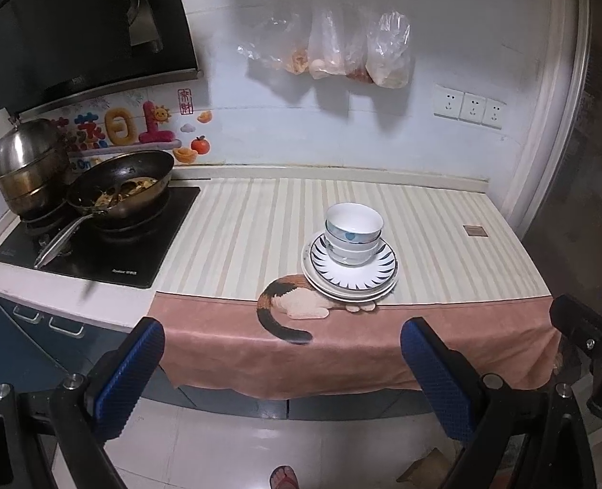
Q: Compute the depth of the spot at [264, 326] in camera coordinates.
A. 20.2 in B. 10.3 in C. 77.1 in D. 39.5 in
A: A. 20.2 in
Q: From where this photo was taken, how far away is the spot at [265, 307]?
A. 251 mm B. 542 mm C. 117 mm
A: B. 542 mm
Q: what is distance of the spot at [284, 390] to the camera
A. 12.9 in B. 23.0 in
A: B. 23.0 in
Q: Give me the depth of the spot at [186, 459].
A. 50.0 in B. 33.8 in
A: B. 33.8 in
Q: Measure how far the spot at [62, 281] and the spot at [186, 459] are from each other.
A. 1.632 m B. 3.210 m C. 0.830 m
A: C. 0.830 m
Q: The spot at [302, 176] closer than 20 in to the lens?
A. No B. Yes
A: A. No
